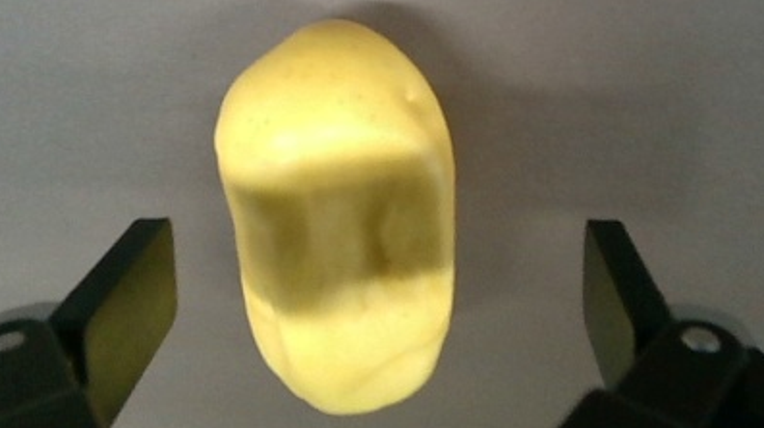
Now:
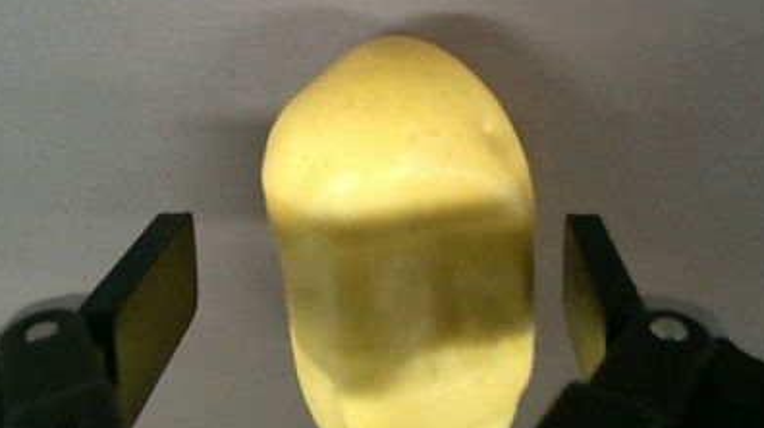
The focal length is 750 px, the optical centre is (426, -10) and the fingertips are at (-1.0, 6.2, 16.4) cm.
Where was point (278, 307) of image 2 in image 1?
[235, 265]
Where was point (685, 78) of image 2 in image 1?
[592, 58]
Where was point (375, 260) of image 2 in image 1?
[309, 206]
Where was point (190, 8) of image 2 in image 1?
out of view
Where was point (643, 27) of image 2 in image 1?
[554, 14]
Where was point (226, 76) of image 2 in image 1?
[188, 59]
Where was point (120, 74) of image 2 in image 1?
[93, 58]
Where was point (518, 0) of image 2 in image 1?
out of view
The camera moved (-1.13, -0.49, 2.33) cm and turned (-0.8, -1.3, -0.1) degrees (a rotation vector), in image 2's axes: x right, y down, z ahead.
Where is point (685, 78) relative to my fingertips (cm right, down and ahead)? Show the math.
In image 1: (592, 58)
Lens distortion: small
With the camera's turn undone = (592, 58) rotated by (0.8, 1.3, 0.1) degrees = (610, 48)
Disparity in x = 610 - 685 = -75 px
Pixels from centre = 610 - 426 = 184 px
Depth = (focal length * move right - pixels from centre * move ahead) / disparity = (750 * (-1.13) - 184 * 2.33) / (-75) = (-847.5 - 428.72) / (-75) = -1276.22 / (-75) = 17.0 cm
Right of the camera = (x - centre x) * depth / focal length = (685 - 426) * 17.0 / 750 = 5.9 cm
Down from the camera = (y - centre y) * depth / focal length = (78 - (-10)) * 17.0 / 750 = 2.0 cm
Offset = (right, down, depth) - fingertips = (5.9, 2.0, 17.0) - (-1.0, 6.2, 16.4) = (6.9, -4.2, 0.6) cm
If I closed now, would that point be between the fingertips? no
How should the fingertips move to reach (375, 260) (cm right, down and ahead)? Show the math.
In image 1: (309, 206)
Lens distortion: small
With the camera's turn undone = (309, 206) rotated by (0.8, 1.3, 0.1) degrees = (326, 194)
Disparity in y = 194 - 260 = -66 px
Pixels from centre = 194 - (-10) = 204 px
Depth = (focal length * move down - pixels from centre * move ahead) / disparity = (750 * (-0.49) - 204 * 2.33) / (-66) = (-367.5 - 475.32) / (-66) = -842.82 / (-66) = 12.8 cm
Right of the camera = (x - centre x) * depth / focal length = (375 - 426) * 12.8 / 750 = -0.9 cm
Down from the camera = (y - centre y) * depth / focal length = (260 - (-10)) * 12.8 / 750 = 4.6 cm
Offset = (right, down, depth) - fingertips = (-0.9, 4.6, 12.8) - (-1.0, 6.2, 16.4) = (0.1, -1.6, -3.6) cm
If I closed now, would that point be between the fingertips? no
